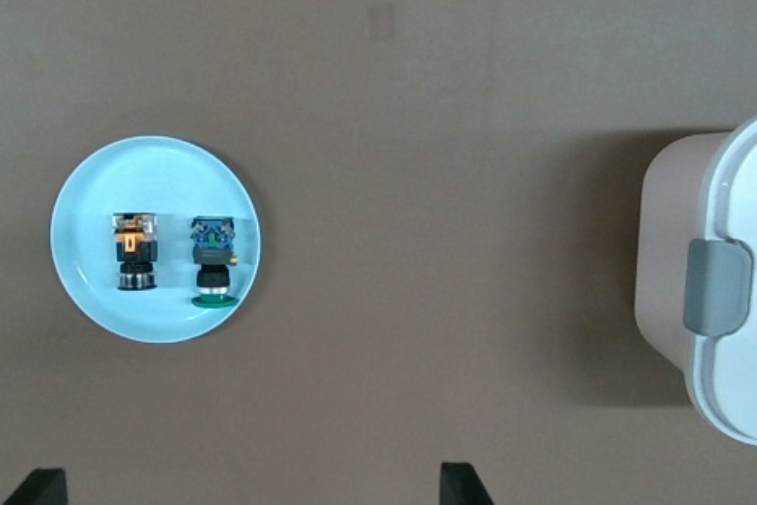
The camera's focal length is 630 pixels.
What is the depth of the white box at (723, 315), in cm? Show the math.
True size ≈ 21.0 cm
Edges: (723, 132), (723, 434)
Size in the image = 434 - 132 = 302 px
Depth = focal length * true size / size in the image = 630 * 21.0 / 302 = 43.8 cm
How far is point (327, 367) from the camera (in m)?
0.59
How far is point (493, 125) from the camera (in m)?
0.54
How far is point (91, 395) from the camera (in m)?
0.60
